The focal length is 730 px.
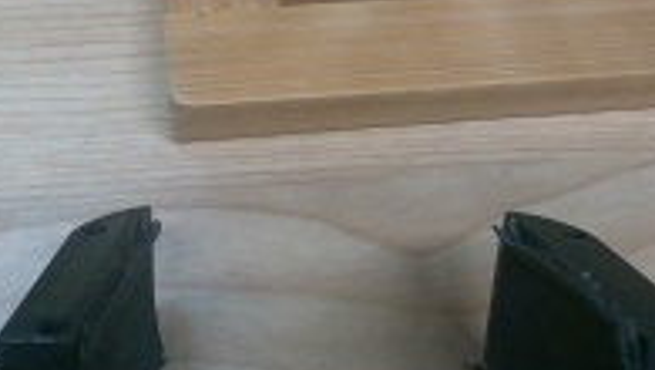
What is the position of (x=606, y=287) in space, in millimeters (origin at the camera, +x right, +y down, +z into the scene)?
(28, 11, 77)

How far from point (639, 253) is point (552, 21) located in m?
0.043

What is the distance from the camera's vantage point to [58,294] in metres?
0.071

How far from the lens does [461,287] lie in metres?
0.117

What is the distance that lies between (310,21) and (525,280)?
0.212 ft

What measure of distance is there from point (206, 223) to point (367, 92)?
3.4cm

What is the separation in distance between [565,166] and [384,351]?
0.048 metres

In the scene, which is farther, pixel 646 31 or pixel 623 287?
pixel 646 31

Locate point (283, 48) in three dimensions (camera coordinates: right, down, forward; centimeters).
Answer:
(-0.8, -2.3, 12.7)

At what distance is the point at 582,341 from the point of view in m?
0.076

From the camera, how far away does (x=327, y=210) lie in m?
0.122

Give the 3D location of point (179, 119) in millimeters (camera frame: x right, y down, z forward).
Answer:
(-25, -11, 122)

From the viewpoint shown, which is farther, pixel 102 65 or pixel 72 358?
pixel 102 65

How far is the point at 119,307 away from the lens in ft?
0.246

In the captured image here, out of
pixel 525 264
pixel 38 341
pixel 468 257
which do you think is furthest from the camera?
pixel 468 257

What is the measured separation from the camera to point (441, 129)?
13.3 cm

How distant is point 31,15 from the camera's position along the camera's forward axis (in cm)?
13.7

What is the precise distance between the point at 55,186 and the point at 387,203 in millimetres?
56

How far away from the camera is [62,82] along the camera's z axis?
13.0 cm

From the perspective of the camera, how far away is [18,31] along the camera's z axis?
13.5cm

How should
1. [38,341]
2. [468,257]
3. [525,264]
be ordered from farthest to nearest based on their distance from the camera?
[468,257]
[525,264]
[38,341]

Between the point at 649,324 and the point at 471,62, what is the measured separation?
0.068 m
